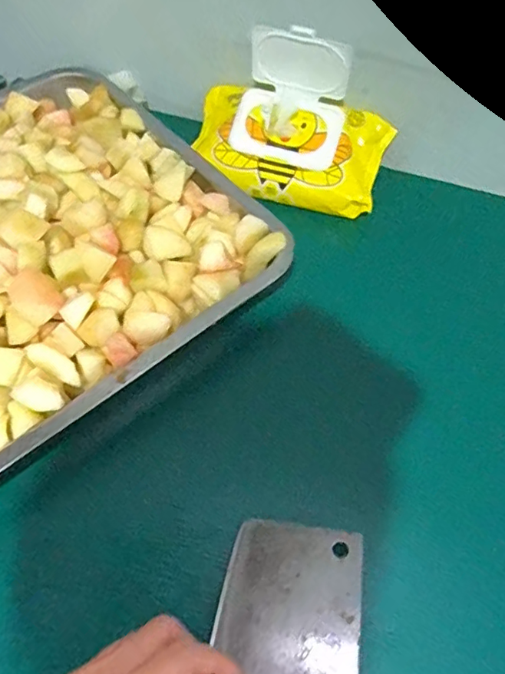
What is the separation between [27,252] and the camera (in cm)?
36.4

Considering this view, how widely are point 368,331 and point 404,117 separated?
0.664 ft

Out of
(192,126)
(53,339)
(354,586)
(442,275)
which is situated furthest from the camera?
(192,126)

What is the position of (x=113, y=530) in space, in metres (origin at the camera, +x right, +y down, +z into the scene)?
(-0.106, 0.147, 0.397)

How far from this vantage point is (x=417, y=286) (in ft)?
1.58

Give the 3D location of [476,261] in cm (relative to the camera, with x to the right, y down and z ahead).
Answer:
(20.7, -7.0, 48.1)

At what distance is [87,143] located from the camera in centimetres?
43.3

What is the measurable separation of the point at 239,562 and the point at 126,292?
0.664 feet

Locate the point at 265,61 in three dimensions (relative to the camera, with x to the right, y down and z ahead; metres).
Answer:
(0.011, -0.241, 0.458)

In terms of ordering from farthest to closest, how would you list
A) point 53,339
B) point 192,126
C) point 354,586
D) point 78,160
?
point 192,126 > point 78,160 > point 53,339 > point 354,586

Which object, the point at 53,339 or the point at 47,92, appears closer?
the point at 53,339

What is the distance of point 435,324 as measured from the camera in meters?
0.48

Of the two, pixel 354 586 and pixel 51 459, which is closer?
pixel 354 586

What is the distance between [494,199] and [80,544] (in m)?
0.46

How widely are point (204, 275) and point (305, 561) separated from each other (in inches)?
8.22

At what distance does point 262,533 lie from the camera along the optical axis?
0.33 meters

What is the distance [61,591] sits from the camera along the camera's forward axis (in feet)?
1.23

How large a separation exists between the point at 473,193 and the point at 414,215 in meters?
0.06

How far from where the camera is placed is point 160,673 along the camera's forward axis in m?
0.24

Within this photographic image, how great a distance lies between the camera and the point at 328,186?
0.47 metres

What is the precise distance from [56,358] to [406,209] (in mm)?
338

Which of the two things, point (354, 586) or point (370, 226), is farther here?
point (370, 226)

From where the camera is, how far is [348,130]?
0.47 metres
